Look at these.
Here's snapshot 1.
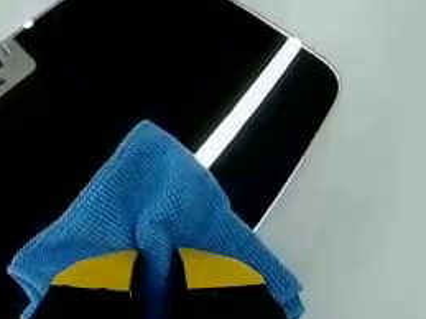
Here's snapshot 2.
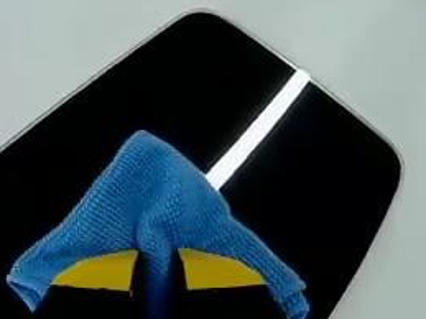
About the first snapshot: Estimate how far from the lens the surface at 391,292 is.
About 16.0 cm
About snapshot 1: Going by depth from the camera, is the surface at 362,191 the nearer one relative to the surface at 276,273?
Nope
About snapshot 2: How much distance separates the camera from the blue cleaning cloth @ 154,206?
About 12.1 cm
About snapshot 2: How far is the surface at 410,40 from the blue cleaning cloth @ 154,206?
About 25.3 cm
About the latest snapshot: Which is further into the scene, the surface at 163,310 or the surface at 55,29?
The surface at 55,29
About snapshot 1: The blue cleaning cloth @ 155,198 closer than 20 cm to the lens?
Yep
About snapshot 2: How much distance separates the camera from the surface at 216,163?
About 16.3 cm
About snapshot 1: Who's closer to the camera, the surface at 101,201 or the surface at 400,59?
The surface at 101,201
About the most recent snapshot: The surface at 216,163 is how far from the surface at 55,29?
About 12.5 cm
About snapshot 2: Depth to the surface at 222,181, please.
About 16.0 cm
